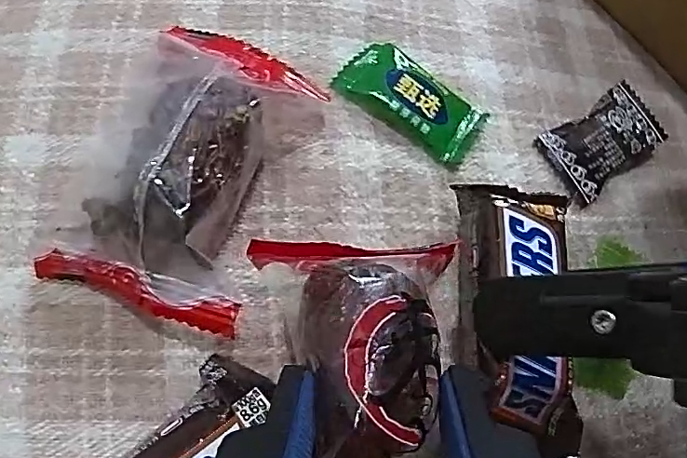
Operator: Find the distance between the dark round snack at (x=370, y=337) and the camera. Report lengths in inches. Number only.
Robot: 4
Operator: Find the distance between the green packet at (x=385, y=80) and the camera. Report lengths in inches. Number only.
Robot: 7
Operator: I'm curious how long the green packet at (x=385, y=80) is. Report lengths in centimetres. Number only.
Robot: 5
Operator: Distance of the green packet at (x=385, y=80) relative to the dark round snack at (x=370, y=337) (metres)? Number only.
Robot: 0.09
